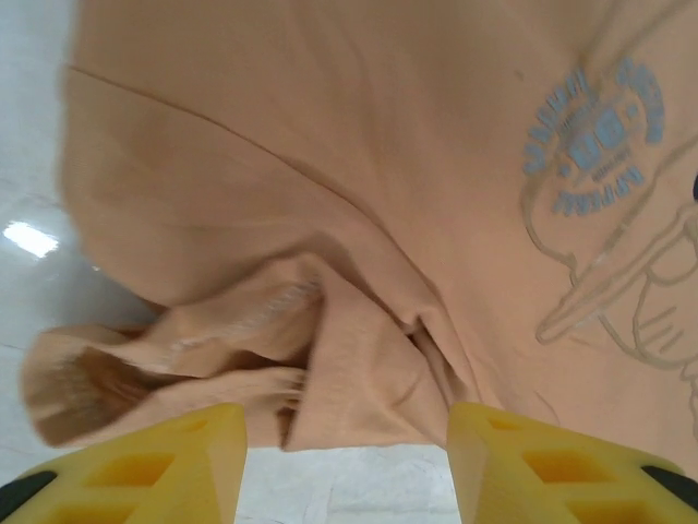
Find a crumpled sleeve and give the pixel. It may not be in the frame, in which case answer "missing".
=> <218, 349>
